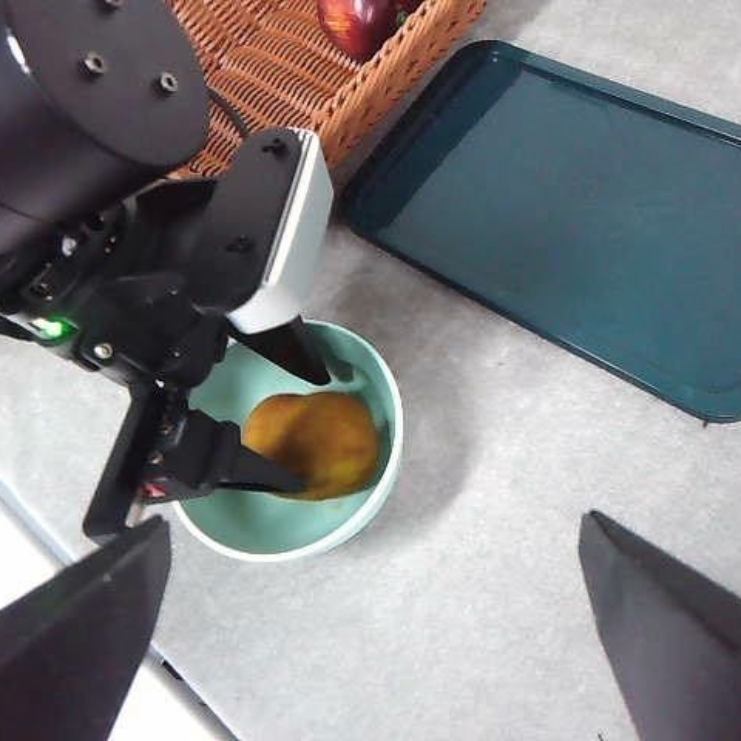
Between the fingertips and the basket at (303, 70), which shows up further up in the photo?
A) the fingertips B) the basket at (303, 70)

B

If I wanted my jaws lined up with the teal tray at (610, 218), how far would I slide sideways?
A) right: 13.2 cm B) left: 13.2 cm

A

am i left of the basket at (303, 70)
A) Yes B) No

B

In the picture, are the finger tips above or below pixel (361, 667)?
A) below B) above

B

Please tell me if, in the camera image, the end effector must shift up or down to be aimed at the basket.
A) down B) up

B

